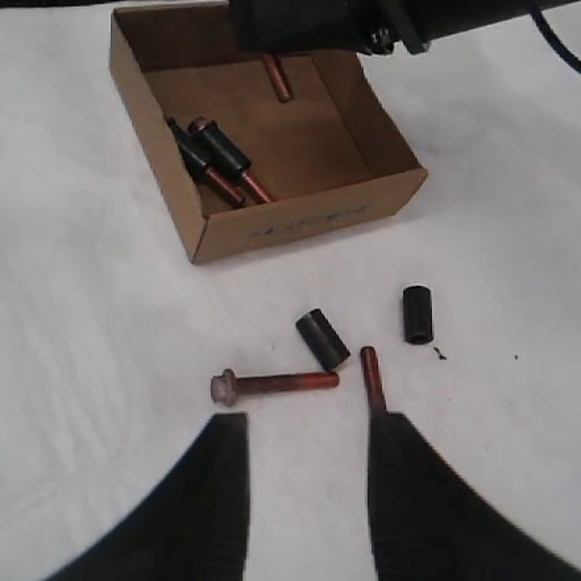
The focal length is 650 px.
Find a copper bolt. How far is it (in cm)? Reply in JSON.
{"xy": [228, 387], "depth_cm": 33.8}
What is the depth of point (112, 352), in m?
0.343
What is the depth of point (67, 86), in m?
0.405
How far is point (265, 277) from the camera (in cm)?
39.1
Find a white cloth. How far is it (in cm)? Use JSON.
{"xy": [55, 339], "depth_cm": 33.7}
